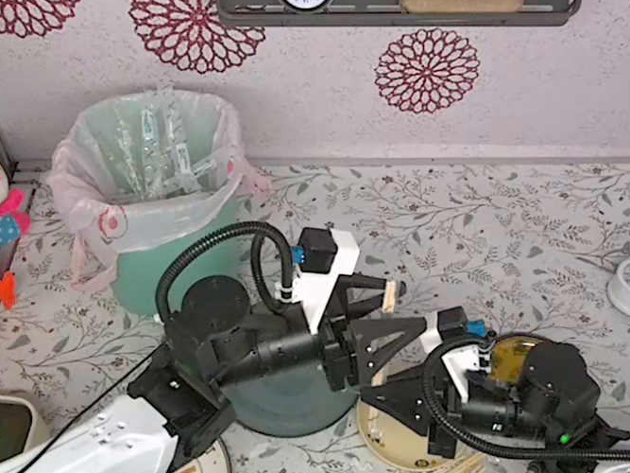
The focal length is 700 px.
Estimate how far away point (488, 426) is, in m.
0.71
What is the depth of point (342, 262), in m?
0.60
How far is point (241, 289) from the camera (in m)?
0.59
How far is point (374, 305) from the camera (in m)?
0.70
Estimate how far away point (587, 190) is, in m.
1.20
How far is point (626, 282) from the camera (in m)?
1.03
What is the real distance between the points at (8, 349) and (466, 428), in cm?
66.2
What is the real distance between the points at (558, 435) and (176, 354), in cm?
36.4
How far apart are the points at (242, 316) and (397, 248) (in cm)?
59.4
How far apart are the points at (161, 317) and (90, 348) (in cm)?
48.5
